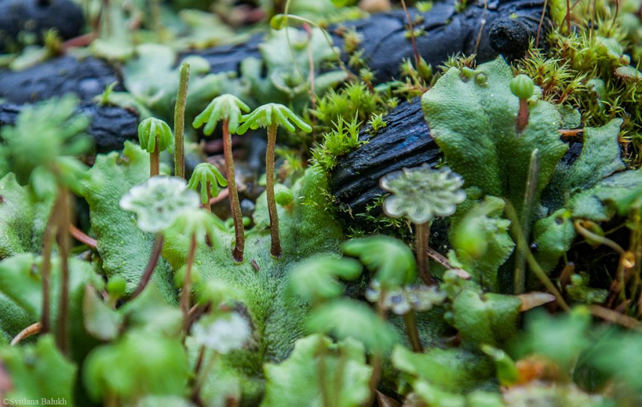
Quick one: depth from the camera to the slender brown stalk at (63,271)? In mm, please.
about 109 mm
